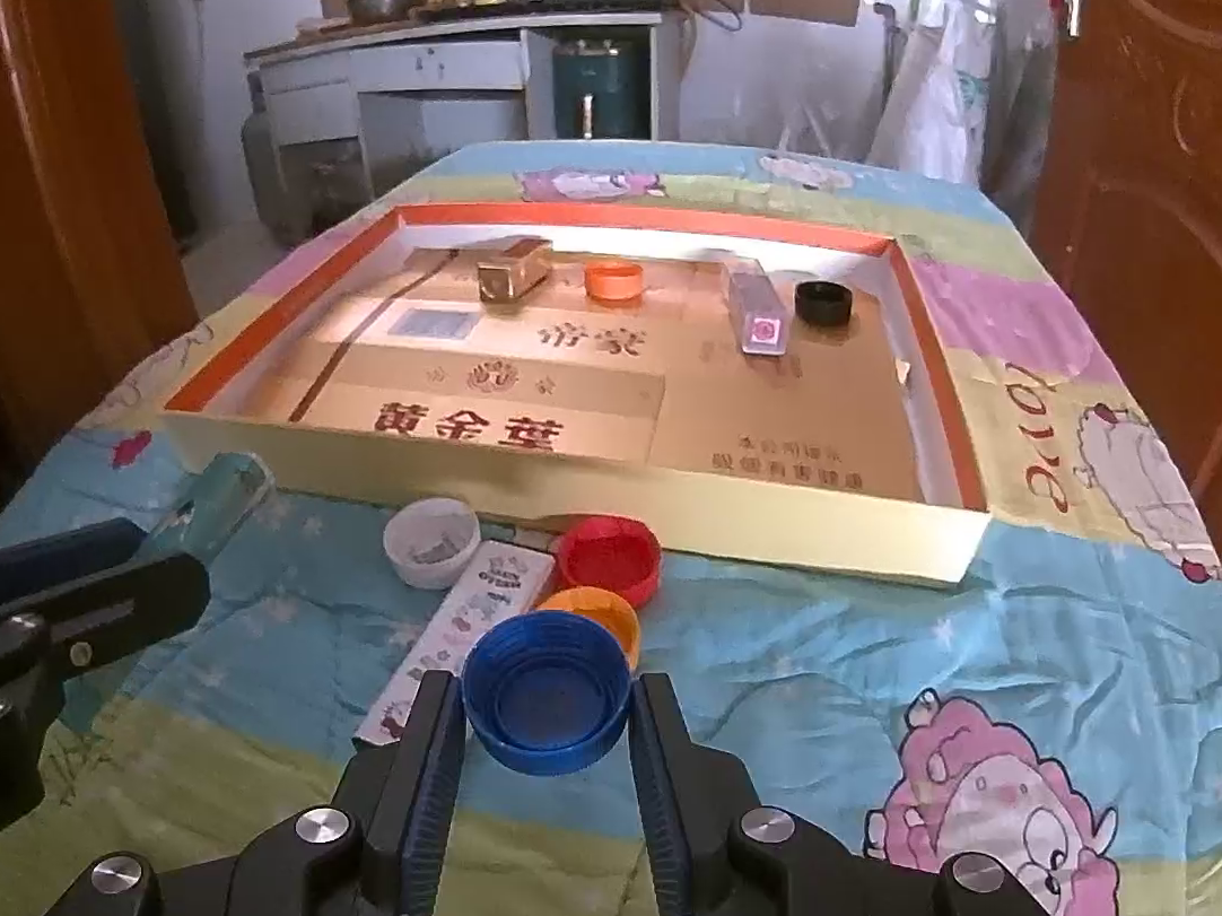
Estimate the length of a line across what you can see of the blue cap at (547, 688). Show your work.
Physical span ≈ 3.1 cm
Edges: (547, 605), (547, 776)
Apparent span = 776 − 605 = 171 px
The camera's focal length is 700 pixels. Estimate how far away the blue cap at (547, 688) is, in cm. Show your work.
Distance from the camera = focal length × physical span ÷ apparent span = 700 × 3.1 ÷ 171 = 12.7 cm
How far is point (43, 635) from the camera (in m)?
0.100
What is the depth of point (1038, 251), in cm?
83.6
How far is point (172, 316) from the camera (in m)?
0.360
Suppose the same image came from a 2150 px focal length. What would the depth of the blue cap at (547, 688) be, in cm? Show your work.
Distance from the camera = focal length × physical span ÷ apparent span = 2150 × 3.1 ÷ 171 = 39.0 cm
